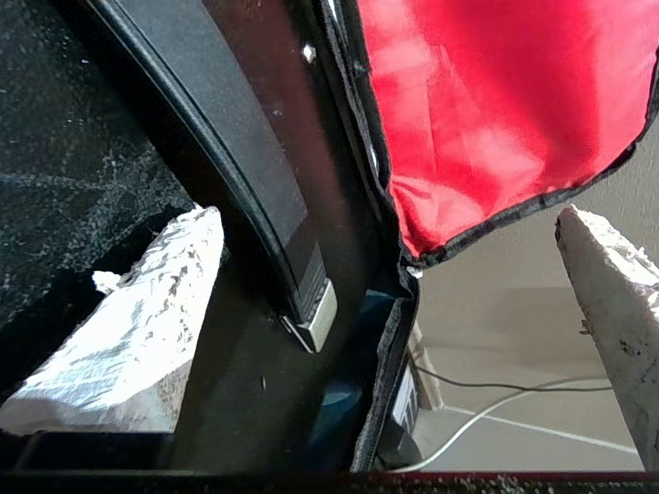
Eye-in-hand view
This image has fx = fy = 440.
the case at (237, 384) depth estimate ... 177 millimeters
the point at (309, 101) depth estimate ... 203 millimeters
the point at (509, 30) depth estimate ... 230 millimeters
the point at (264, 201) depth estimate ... 152 millimeters
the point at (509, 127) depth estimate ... 263 millimeters
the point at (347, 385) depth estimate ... 234 millimeters
